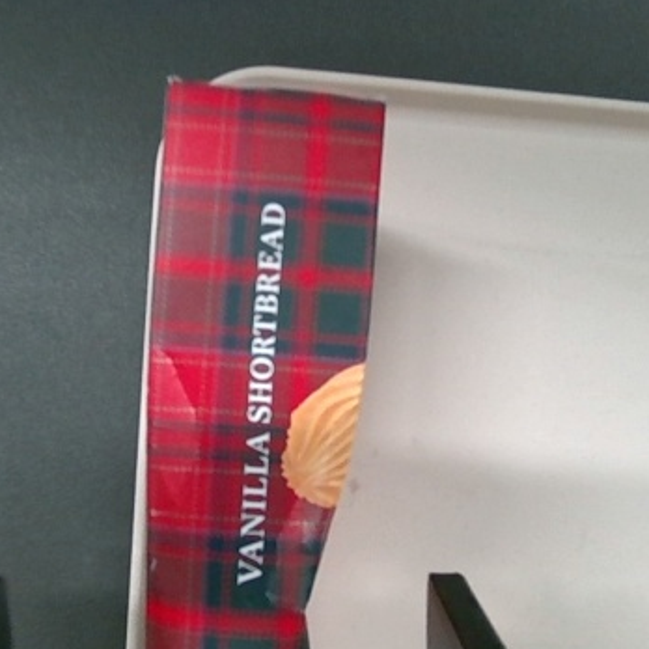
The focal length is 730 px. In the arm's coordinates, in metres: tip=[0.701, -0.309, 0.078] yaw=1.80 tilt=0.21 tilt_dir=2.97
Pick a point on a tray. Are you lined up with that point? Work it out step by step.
Tray: pixel (610, 418)
Where the gripper would land: (212, 580)
Error right in the picture ≈ 0.136 m
Error up in the picture ≈ 0.030 m
Picture right, in the arm's axes = (cos(yaw), sin(yaw)) = (cos(1.80), sin(1.80)) = (-0.227, 0.974)
Picture up, in the arm's axes = (-sin(yaw), cos(yaw)) = (-0.974, -0.227)
Move = error right × picture right + error up × picture up = 0.136 × (-0.227, 0.974) + 0.030 × (-0.974, -0.227) = (-0.060, 0.126) m
New position = tip + move = (0.701, -0.309) + (-0.060, 0.126) = (0.641, -0.183) m
Length of the move = √((-0.060)² + 0.126²) = 0.140 m
Lined up (within 0.02 m)? 0.140 ≥ 0.02, so no
